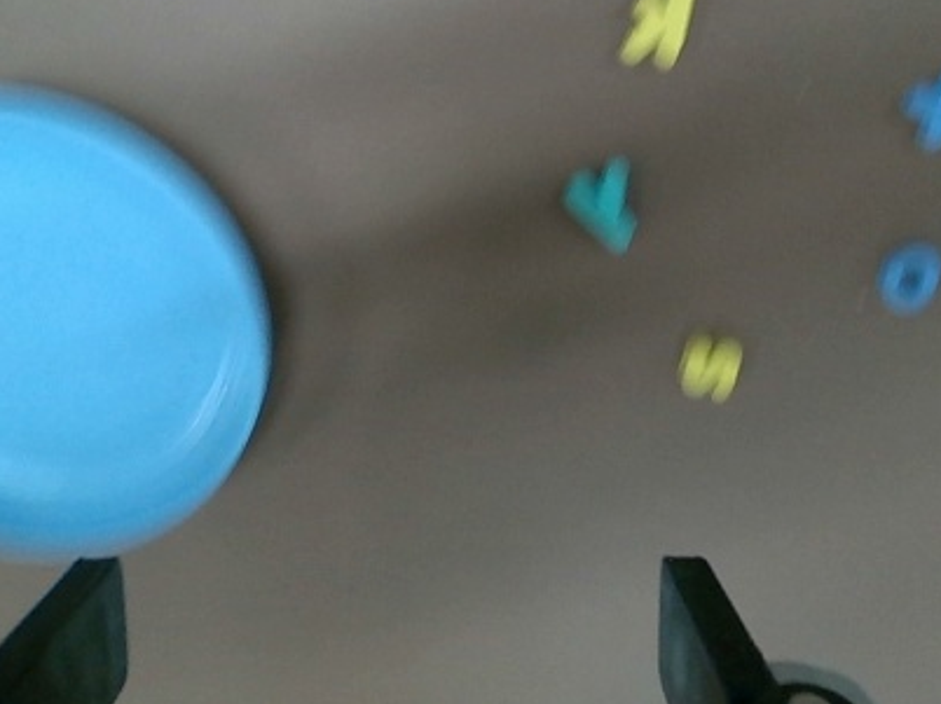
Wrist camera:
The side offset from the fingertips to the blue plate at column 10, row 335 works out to 0.173 m to the left.
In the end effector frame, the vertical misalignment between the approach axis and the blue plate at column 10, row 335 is 0.002 m up.
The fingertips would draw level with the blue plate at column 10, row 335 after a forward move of 0.211 m.
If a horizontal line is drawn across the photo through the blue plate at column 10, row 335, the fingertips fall below it.
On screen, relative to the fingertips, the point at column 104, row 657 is lower.
